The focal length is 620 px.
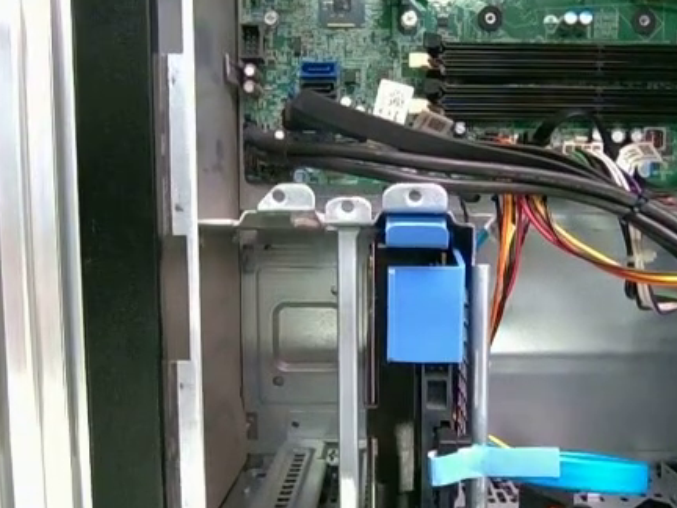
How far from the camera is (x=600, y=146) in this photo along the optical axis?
0.277 meters

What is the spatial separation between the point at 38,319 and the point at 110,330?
0.695 feet

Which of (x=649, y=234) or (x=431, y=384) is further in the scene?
(x=649, y=234)

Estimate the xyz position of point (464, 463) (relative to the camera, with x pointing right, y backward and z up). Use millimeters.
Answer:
(33, -159, -55)

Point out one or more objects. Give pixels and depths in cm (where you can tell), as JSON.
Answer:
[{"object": "metal drive cage", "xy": [292, 319], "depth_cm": 32.6}, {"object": "flat blue data cable", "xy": [549, 468]}, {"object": "disk", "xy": [422, 312], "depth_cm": 16.7}]

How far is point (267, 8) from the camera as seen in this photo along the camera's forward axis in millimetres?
307

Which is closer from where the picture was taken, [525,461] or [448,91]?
[525,461]

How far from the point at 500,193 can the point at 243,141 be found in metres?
0.129

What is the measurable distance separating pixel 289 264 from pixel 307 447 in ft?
0.311

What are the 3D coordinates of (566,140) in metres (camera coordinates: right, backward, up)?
(0.109, -0.291, 0.054)

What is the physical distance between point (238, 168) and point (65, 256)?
0.354ft

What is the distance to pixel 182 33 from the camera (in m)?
0.159

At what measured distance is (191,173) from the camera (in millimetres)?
159

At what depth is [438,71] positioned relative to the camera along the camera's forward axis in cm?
29.5

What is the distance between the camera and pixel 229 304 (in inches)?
11.81

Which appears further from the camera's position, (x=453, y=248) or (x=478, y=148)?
(x=478, y=148)

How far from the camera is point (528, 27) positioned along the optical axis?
0.299 meters

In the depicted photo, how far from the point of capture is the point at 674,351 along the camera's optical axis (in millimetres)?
315
